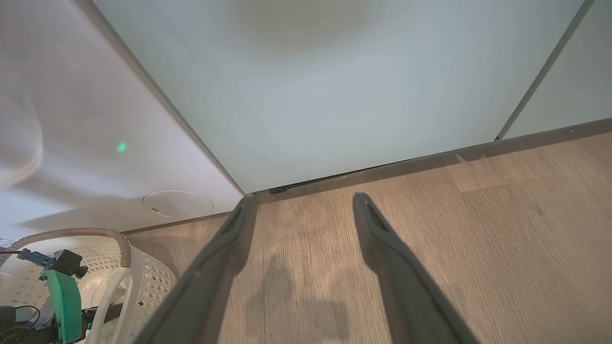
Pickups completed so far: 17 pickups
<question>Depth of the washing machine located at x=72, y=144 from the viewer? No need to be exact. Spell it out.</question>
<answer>two hundred fifty-one millimetres</answer>
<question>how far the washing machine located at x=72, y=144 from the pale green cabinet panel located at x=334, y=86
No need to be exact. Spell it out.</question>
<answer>two hundred ninety-five millimetres</answer>
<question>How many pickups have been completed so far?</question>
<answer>17 pickups have been completed so far.</answer>
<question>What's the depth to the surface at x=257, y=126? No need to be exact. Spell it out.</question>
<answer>two hundred seventy-one millimetres</answer>
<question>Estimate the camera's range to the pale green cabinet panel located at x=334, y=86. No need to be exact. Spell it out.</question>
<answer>two hundred thirty-nine millimetres</answer>
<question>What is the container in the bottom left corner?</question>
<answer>A cream perforated basket</answer>
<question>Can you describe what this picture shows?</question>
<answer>Two dark gripper fingers point over a wood-look floor towards pale, smooth panels, with a white appliance and a basket of items on the left.</answer>
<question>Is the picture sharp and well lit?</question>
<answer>It is reasonably lit and mostly clear, though a little soft and hazy.</answer>
